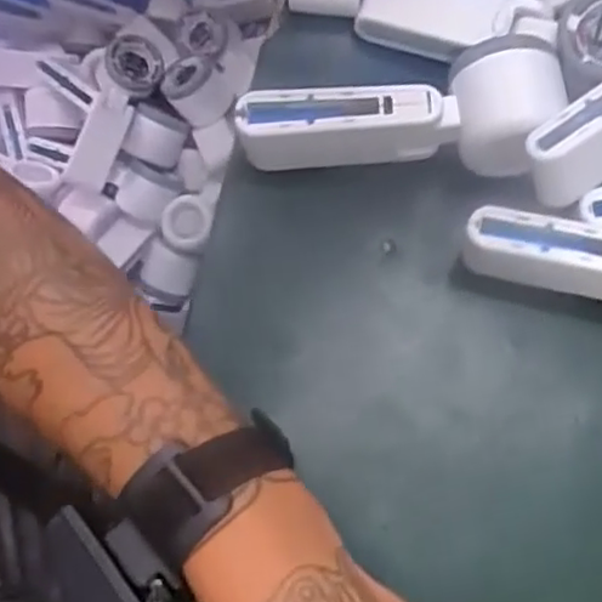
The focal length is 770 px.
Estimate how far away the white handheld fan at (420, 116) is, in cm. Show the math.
Endpoints: (245, 160), (565, 95)
Real span ≈ 16.5 cm
Span in pixels = √((565 − 245)² + (160 − 95)²) = 327 px
Distance from the camera = focal length × real span ÷ span in pixels = 770 × 16.5 ÷ 327 = 38.9 cm
